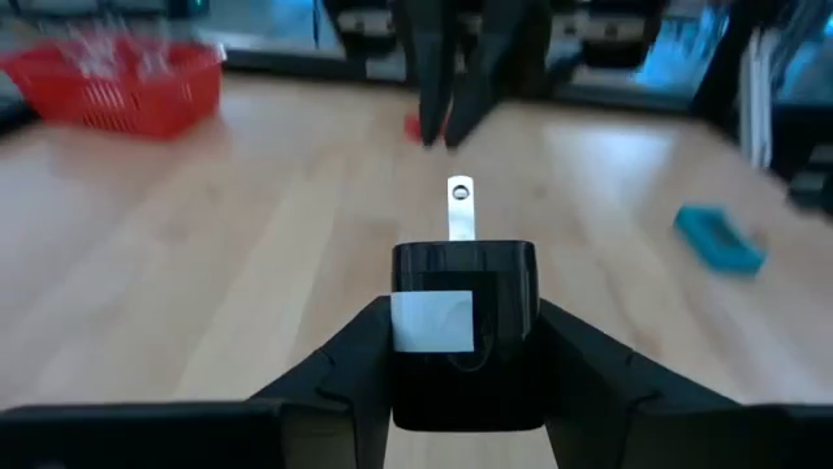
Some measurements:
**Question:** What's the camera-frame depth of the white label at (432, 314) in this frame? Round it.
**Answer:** Approx. 3 inches

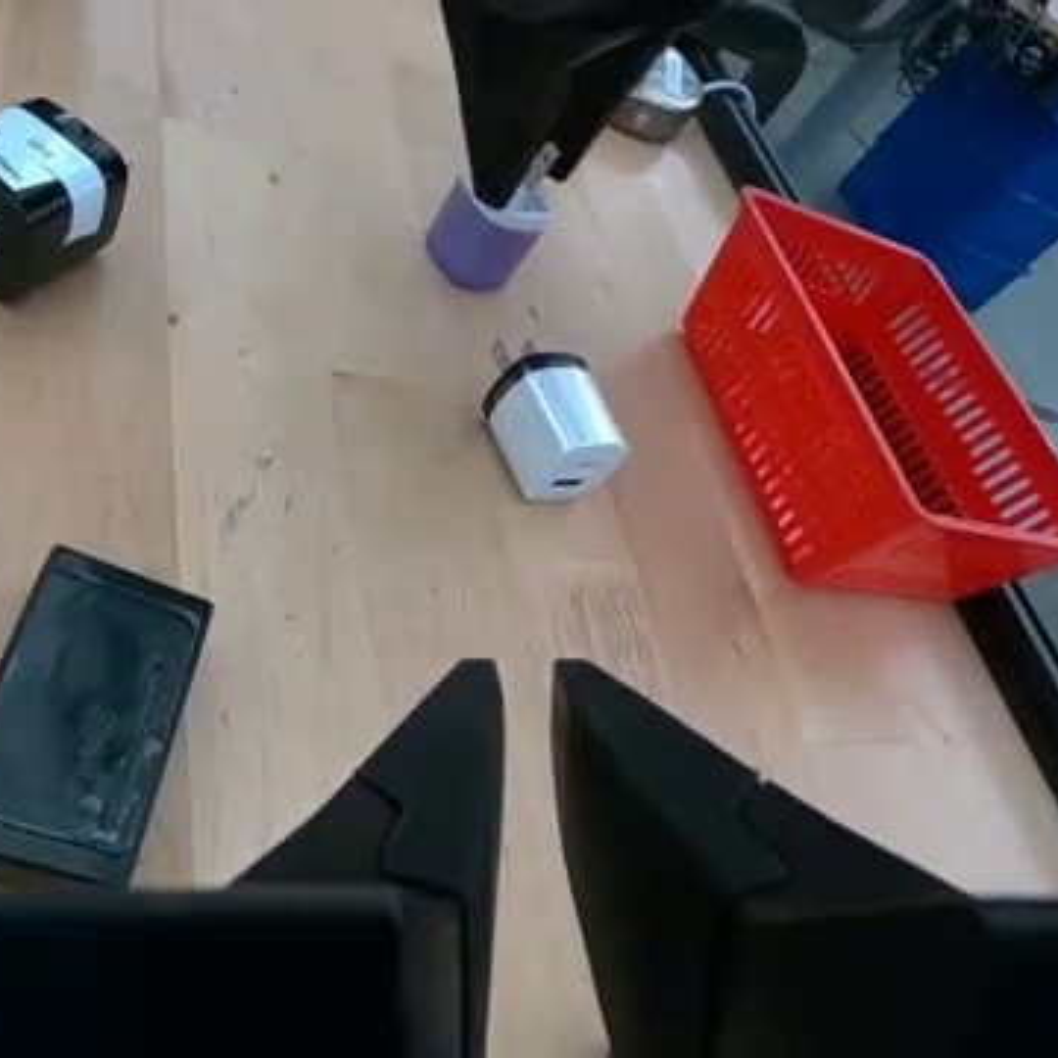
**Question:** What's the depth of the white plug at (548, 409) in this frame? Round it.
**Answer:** Approx. 11 inches

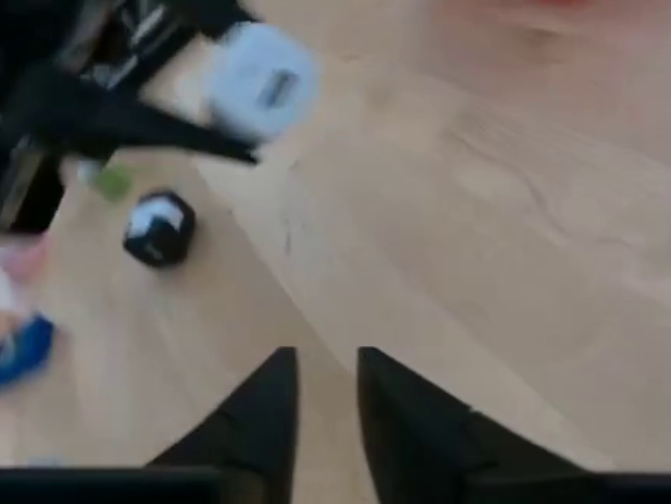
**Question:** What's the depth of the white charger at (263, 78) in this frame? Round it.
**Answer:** Approx. 6 inches

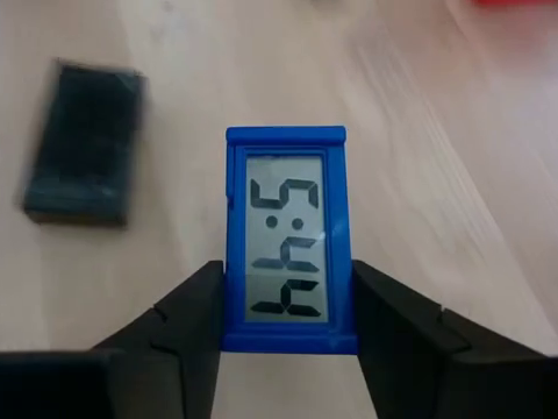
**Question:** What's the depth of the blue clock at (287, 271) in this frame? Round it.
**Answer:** Approx. 4 inches

